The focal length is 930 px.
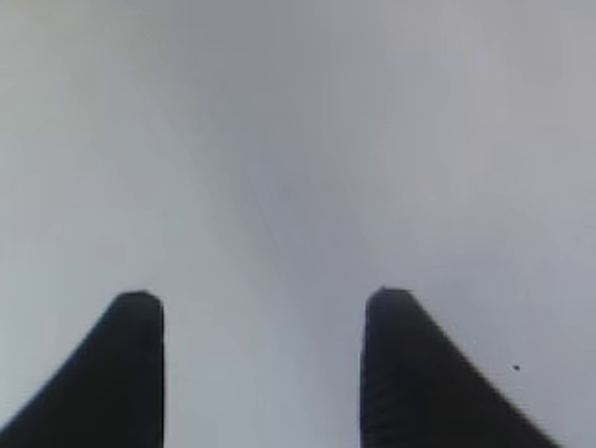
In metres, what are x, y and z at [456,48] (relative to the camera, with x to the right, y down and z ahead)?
(0.054, -0.059, 0.317)

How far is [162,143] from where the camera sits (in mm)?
303

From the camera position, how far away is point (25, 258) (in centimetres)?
30.1

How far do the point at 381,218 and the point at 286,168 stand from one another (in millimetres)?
38

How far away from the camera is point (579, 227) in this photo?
34.1 centimetres

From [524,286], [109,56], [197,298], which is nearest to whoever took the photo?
[109,56]

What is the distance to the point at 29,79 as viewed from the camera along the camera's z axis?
0.289 m

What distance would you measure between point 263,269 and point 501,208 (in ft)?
0.283

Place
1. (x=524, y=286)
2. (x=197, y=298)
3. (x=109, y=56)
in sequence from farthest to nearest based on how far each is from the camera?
(x=524, y=286) → (x=197, y=298) → (x=109, y=56)

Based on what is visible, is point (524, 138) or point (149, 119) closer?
point (149, 119)

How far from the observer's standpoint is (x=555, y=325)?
0.347 meters

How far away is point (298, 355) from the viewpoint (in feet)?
1.078

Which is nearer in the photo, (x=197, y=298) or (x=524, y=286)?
(x=197, y=298)

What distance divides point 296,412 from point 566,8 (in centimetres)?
16.7

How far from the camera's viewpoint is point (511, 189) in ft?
1.090

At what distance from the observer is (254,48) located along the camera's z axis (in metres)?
0.302

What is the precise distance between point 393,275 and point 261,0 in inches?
4.12

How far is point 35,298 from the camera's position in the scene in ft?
1.000

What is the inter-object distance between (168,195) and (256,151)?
32 millimetres

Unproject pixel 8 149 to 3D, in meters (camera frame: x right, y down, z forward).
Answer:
(-0.092, -0.023, 0.293)

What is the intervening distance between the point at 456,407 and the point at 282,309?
0.232 m

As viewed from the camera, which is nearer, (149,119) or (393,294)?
(149,119)

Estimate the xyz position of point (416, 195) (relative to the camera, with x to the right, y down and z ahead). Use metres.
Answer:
(0.040, -0.010, 0.325)
